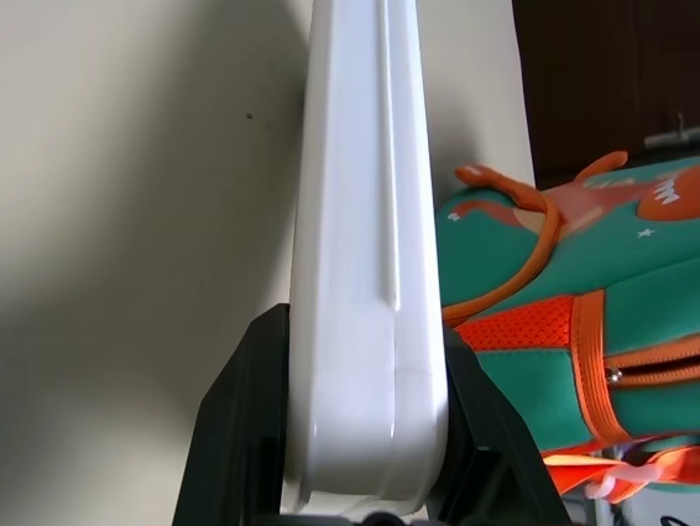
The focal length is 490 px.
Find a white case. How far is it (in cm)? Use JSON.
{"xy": [369, 380], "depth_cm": 8.9}
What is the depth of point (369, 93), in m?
0.118
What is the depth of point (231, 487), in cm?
7.2
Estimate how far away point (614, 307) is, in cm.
21.1
